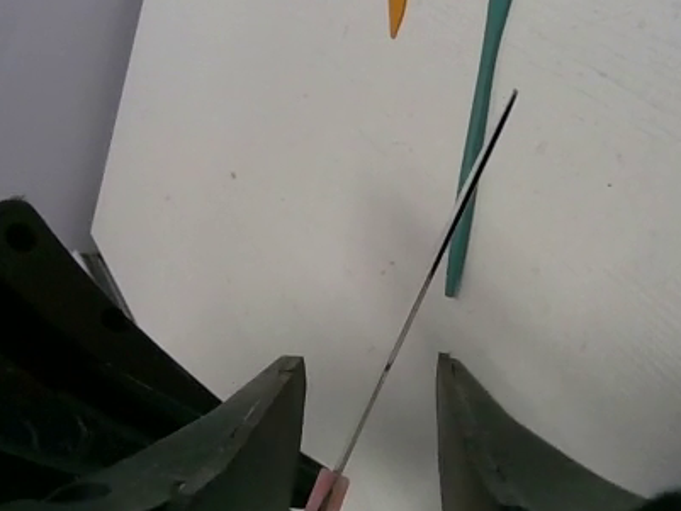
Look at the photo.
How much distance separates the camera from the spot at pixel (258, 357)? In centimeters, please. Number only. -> 48.0
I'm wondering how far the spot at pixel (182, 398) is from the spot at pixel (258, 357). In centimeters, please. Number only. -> 29.3
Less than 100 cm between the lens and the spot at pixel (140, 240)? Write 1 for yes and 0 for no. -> 1
